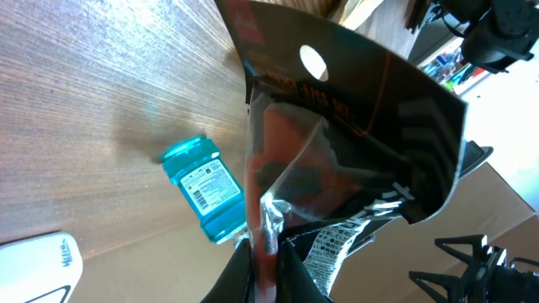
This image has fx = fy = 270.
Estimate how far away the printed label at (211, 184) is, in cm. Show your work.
Real size ~ 5.8 cm
Opposite edges: (191, 198), (228, 173)
Size in the image = sqrt((228 - 191)**2 + (198 - 173)**2) = 45 px
Distance = focal length * real size / size in the image = 270 * 5.8 / 45 = 34.8 cm
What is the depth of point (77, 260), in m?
0.342
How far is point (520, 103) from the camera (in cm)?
211.2
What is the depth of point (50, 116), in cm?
19.5
